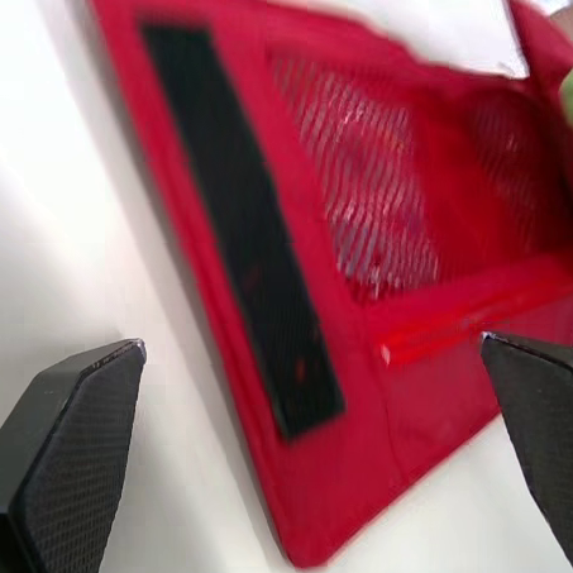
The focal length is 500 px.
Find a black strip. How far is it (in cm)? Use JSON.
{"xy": [242, 252], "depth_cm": 11.8}
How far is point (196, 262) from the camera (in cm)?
11.3
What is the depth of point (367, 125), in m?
0.171
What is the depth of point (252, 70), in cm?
13.6
